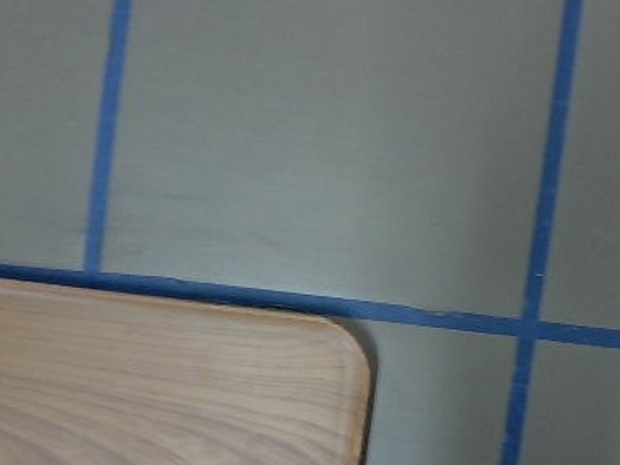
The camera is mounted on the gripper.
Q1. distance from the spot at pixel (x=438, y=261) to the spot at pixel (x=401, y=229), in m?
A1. 0.027 metres

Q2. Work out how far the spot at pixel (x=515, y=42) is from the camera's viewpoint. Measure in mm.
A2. 409 millimetres

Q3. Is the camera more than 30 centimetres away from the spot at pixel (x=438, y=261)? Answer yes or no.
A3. yes

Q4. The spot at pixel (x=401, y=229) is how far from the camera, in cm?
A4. 42.0 centimetres

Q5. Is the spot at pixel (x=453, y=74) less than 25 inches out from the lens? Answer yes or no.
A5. yes

